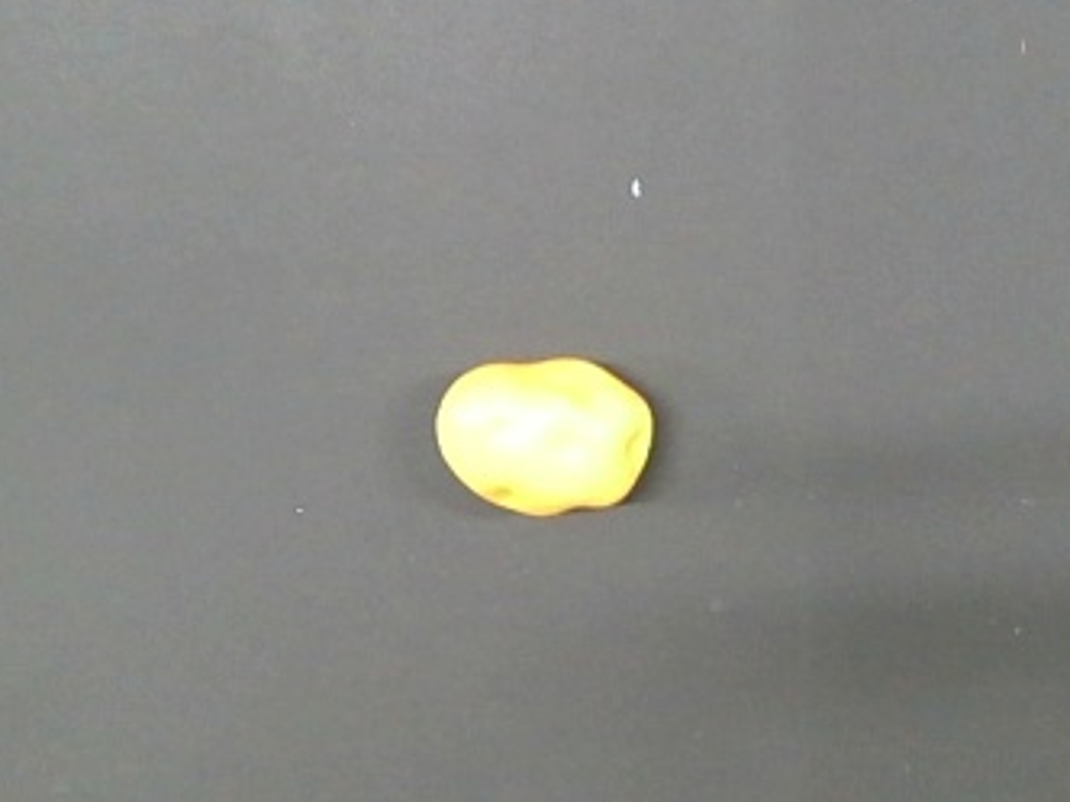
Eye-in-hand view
[request] open gripper how much for the potato at (546, 433) in centimeters? Answer in JSON.
[reply] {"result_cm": 9.4}
